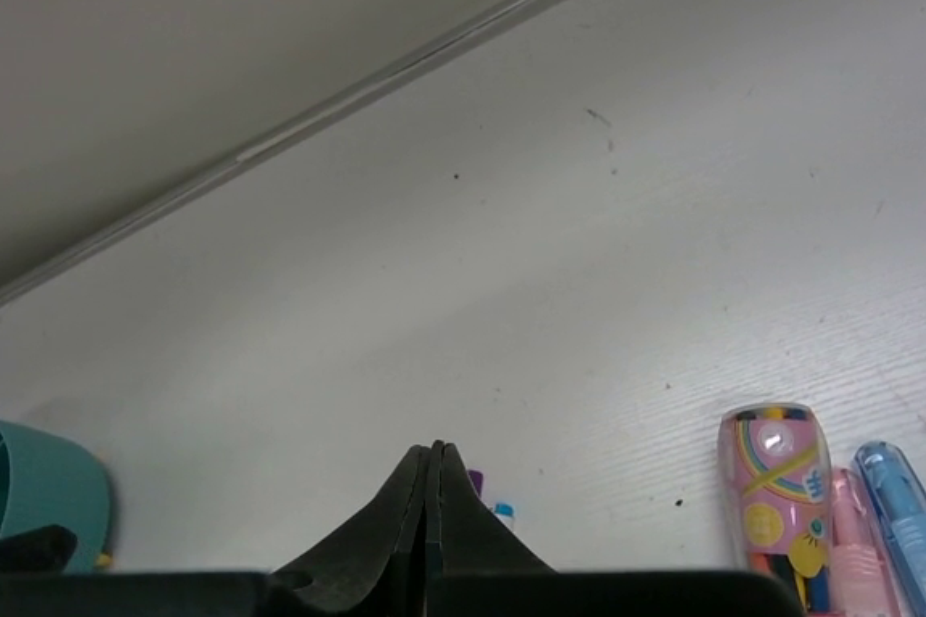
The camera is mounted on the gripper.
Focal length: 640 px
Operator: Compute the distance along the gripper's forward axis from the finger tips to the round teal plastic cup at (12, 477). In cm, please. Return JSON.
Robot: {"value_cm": 13.6}
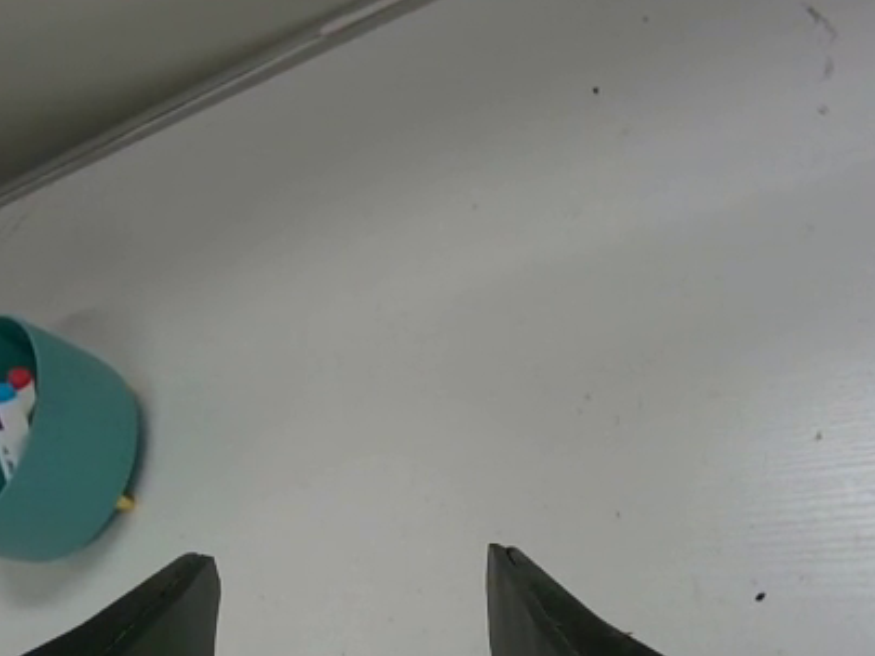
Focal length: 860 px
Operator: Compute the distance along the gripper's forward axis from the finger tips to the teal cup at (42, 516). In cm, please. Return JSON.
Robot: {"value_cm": 20.8}
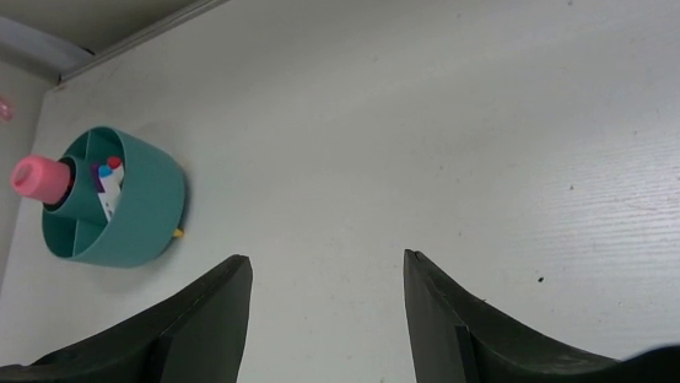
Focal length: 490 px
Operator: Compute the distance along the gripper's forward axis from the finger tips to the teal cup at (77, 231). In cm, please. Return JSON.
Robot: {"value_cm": 20.9}
